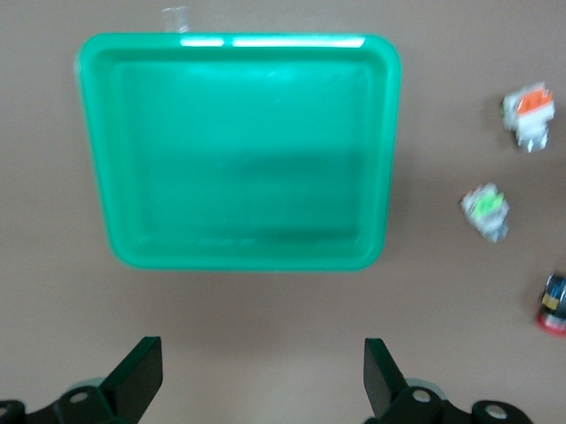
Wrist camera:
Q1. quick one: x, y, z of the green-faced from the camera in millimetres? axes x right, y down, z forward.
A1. (244, -7, 418)

